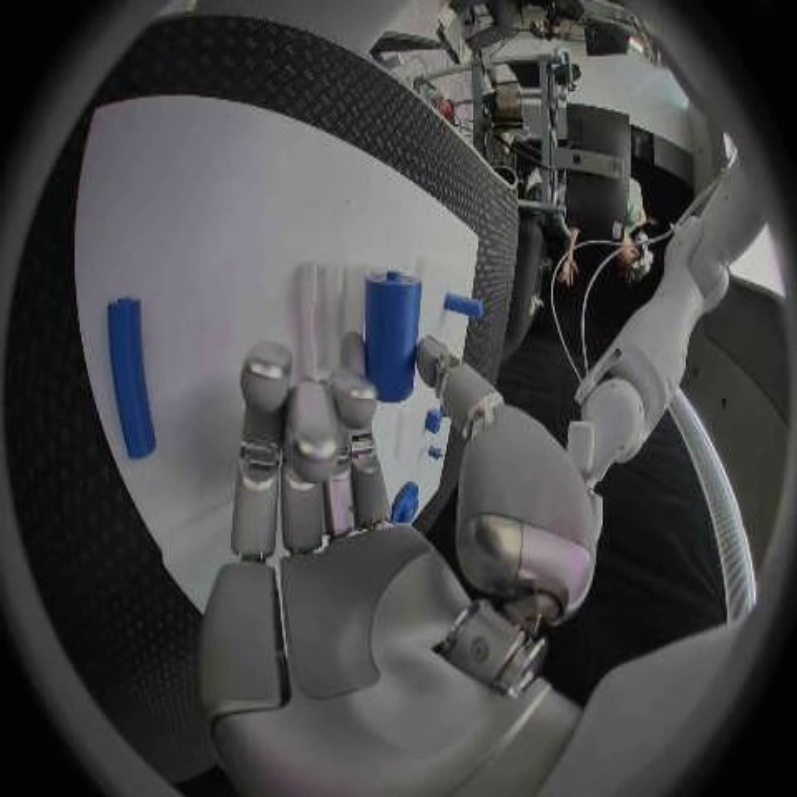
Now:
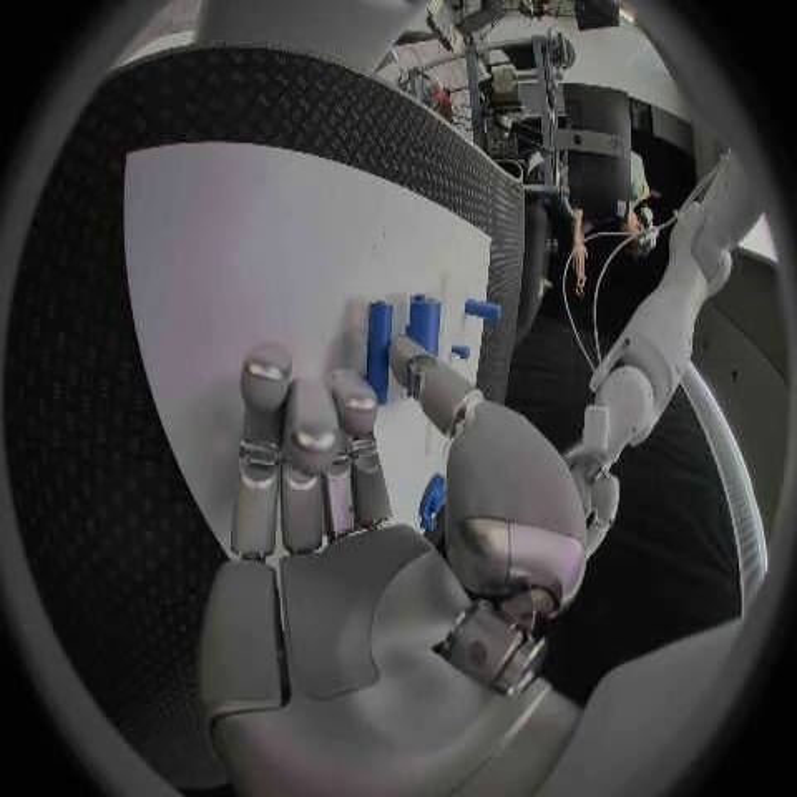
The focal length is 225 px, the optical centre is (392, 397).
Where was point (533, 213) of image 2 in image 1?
[529, 229]
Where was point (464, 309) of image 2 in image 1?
[444, 303]
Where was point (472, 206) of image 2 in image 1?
[461, 202]
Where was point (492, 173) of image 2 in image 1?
[484, 173]
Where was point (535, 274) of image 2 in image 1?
[527, 291]
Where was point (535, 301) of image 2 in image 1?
[526, 318]
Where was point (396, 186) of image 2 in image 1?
[377, 161]
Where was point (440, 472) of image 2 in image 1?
[417, 475]
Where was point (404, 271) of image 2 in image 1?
[380, 248]
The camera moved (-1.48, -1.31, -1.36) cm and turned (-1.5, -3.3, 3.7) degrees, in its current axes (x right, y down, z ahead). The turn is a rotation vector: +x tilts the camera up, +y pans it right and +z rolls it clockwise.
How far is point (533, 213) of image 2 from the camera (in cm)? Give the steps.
Same point in image 1: (529, 229)
Lens distortion: too large to triangulate
Depth by eye ~ 94.2 cm
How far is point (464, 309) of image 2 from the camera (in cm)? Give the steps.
Same point in image 1: (444, 303)
Lens distortion: too large to triangulate
Depth by eye ~ 26.4 cm
